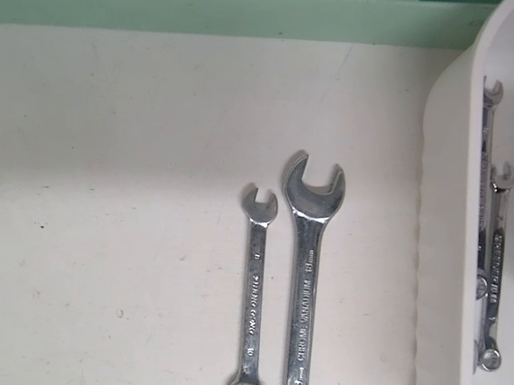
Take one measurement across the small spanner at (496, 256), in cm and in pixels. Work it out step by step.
Real size ≈ 11.3 cm
Opposite edges: (489, 370), (503, 163)
Apparent size = sqrt((503 - 489)^2 + (370 - 163)^2) = 207 px
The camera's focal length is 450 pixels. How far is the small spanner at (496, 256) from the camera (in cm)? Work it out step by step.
Distance = focal length * real size / apparent size = 450 * 11.3 / 207 = 24.6 cm
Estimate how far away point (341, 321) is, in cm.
25.8
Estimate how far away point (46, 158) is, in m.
0.251
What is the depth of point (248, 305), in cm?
25.4
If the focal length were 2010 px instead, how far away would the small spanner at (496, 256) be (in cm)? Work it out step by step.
Distance = focal length * real size / apparent size = 2010 * 11.3 / 207 = 109.7 cm
